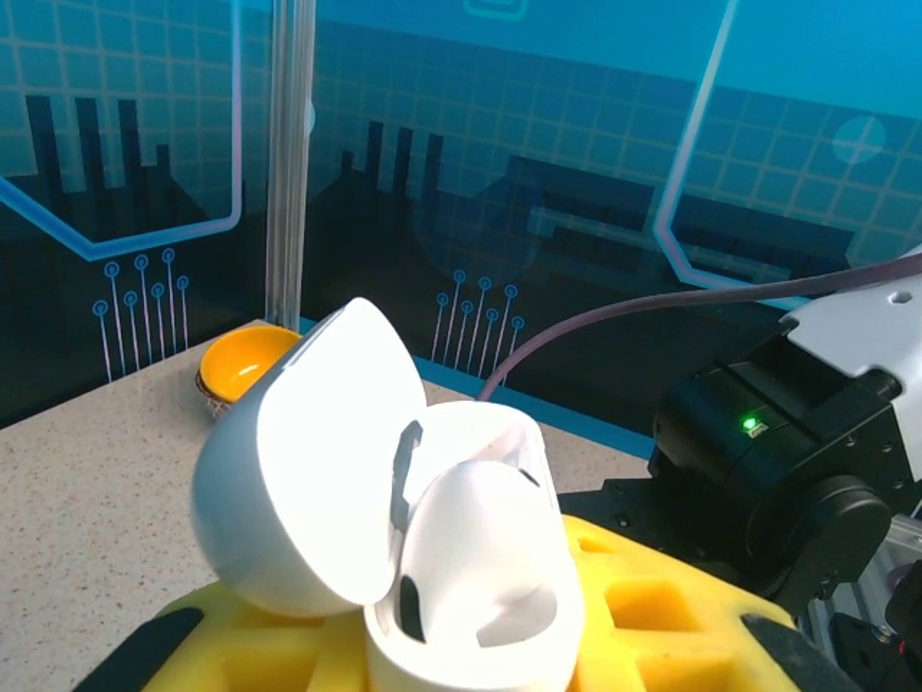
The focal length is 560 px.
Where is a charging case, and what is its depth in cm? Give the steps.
Location: (343, 493)
Opposite edges: (239, 401), (578, 645)
Size in pixels = sqrt((578 - 239)^2 + (645 - 401)^2) = 418 px
Physical size ≈ 4.6 cm
Depth = focal length * physical size / size in pixels = 560 * 4.6 / 418 = 6.2 cm
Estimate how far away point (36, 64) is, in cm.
47.6
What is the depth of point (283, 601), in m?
0.062
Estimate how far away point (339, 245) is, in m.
0.808
